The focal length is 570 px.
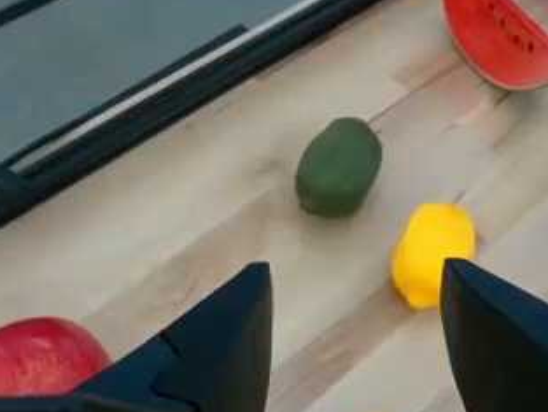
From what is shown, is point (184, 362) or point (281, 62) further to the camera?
point (281, 62)

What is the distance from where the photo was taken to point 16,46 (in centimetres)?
176.7

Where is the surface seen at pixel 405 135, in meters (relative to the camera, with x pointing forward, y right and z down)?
(0.429, 0.101, -0.054)

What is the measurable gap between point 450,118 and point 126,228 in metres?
0.257

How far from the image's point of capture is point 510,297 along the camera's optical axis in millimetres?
86

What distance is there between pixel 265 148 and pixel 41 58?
153.3cm

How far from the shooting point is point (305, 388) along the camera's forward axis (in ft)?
1.102

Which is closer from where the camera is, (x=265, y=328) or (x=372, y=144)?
(x=265, y=328)

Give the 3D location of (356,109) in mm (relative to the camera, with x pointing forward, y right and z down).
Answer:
(445, 66, -76)

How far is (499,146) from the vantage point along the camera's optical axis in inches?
16.54

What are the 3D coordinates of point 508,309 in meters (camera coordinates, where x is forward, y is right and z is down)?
(0.081, 0.034, 0.015)

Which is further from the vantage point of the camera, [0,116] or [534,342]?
[0,116]

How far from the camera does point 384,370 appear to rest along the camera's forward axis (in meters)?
0.339

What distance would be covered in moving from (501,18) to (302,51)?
0.532 ft

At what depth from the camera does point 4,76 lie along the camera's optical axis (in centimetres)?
170.0

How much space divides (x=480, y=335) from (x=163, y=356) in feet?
0.156

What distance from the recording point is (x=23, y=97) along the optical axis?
1.653 m

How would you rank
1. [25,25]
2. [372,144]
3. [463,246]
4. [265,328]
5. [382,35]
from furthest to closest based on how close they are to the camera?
[25,25] → [382,35] → [372,144] → [463,246] → [265,328]

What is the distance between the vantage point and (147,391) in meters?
0.061

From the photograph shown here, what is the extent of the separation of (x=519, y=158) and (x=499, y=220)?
2.29 inches

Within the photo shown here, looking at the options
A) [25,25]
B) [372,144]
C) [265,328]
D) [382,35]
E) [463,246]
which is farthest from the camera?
[25,25]

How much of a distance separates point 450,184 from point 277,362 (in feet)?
0.580

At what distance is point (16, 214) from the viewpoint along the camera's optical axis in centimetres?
40.4
